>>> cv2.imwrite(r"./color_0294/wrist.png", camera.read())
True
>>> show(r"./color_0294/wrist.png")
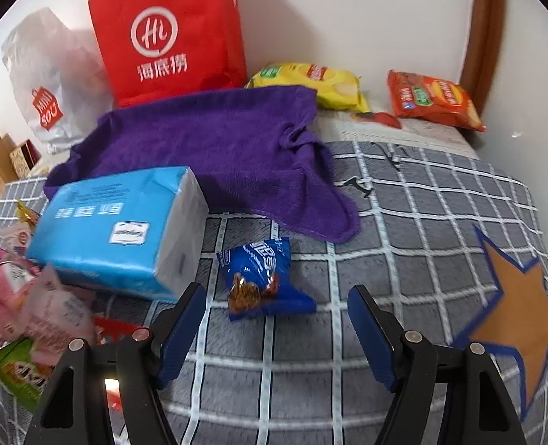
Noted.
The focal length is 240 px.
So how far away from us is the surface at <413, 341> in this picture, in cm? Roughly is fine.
About 6 cm
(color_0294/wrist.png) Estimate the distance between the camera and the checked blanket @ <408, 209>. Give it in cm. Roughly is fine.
About 19 cm
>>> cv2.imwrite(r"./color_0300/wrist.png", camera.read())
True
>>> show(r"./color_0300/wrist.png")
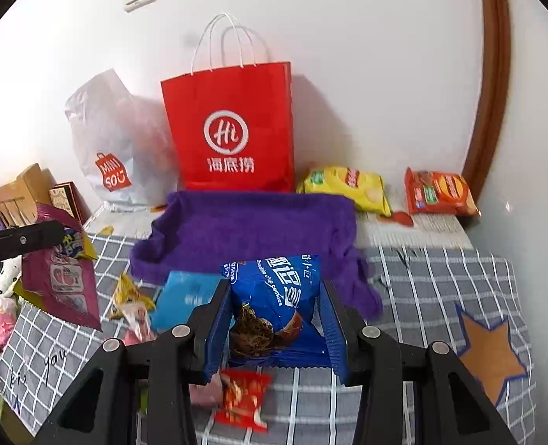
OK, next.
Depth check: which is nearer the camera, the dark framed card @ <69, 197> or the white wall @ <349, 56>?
The white wall
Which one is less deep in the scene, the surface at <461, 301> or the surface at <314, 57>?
The surface at <461, 301>
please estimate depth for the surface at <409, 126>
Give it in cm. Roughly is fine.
About 45 cm
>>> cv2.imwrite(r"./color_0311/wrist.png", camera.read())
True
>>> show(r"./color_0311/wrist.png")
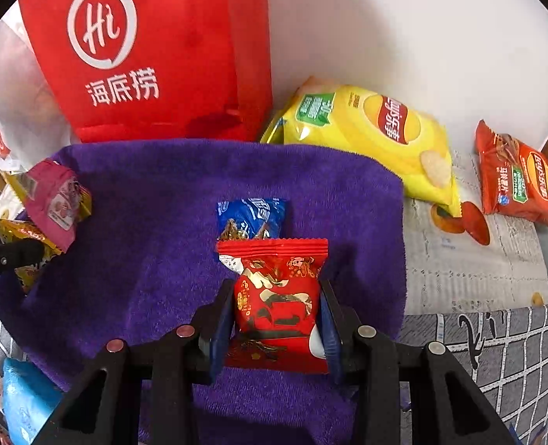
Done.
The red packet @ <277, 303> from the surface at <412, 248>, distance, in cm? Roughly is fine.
About 13 cm
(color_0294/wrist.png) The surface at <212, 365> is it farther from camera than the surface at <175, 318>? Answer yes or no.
Yes
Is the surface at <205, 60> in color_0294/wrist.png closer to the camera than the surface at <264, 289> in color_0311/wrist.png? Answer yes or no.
No
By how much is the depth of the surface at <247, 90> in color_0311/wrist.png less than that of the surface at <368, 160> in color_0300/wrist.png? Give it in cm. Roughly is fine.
35 cm
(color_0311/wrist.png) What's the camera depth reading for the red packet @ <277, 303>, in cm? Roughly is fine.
About 9 cm
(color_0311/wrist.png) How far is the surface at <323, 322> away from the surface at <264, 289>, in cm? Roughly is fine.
About 3 cm
